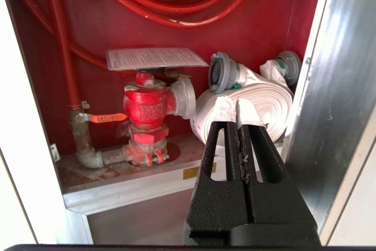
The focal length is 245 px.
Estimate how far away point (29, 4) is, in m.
0.467
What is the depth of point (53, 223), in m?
0.536
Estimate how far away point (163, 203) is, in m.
0.651
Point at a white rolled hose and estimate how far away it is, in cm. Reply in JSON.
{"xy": [269, 105], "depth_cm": 70.7}
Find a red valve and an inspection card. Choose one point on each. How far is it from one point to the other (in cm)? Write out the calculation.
Red valve: at (147, 105), depth ≈ 55.5 cm
Inspection card: at (156, 58), depth ≈ 53.4 cm
Difference across the image ≈ 10.5 cm
Depth difference = 55.5 - 53.4 = 2.1 cm
Total distance = sqrt(difference across the image^2 + depth difference^2) = sqrt(10.5^2 + 2.1^2) = 10.7 cm
